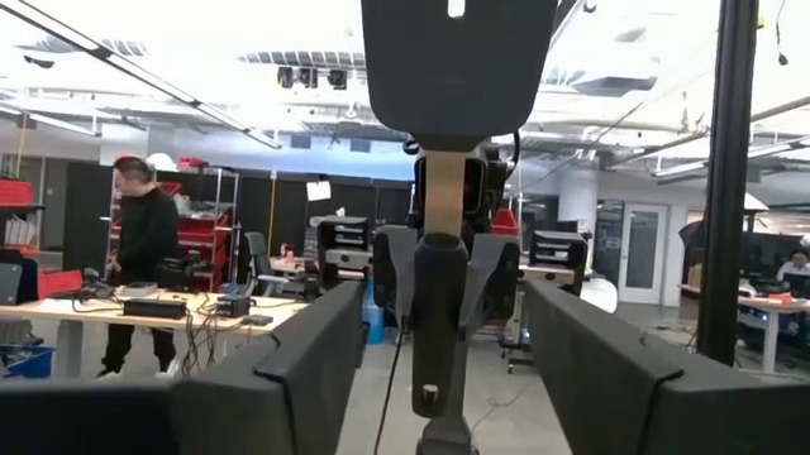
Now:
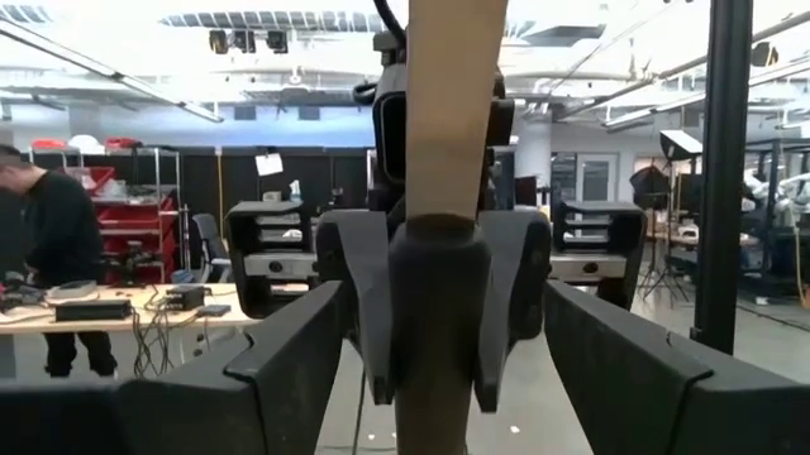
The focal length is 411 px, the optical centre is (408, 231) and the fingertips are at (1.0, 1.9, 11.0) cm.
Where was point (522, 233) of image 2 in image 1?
[500, 248]
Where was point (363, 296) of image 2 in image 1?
[399, 277]
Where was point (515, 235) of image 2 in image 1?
[496, 249]
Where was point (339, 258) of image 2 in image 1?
[386, 254]
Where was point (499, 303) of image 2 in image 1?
[478, 287]
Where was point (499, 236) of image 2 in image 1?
[484, 250]
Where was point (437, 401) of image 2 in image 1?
[437, 335]
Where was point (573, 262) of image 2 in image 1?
[539, 271]
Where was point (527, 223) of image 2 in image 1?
[504, 242]
